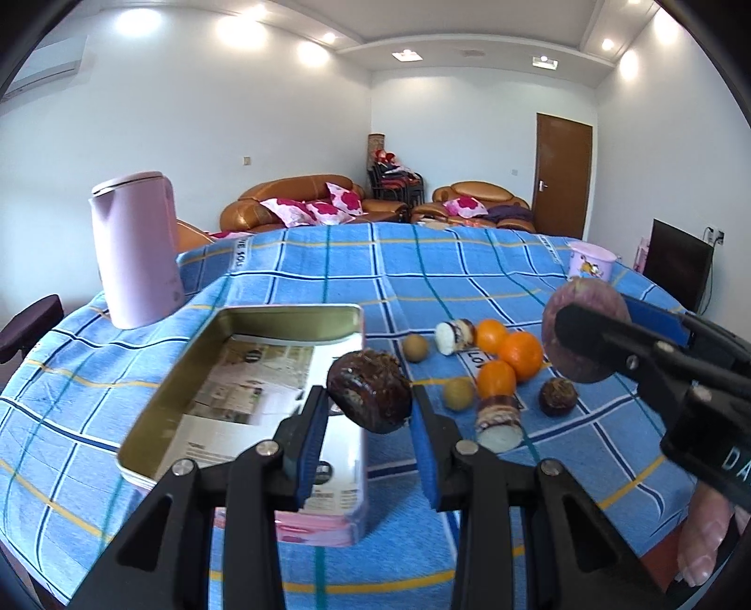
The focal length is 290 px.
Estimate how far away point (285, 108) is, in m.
2.441
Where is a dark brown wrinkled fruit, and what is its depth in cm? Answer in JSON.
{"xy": [366, 382], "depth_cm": 10.4}
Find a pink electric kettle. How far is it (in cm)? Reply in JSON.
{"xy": [134, 219], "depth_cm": 26.9}
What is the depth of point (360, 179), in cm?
403.0
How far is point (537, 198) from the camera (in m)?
3.375
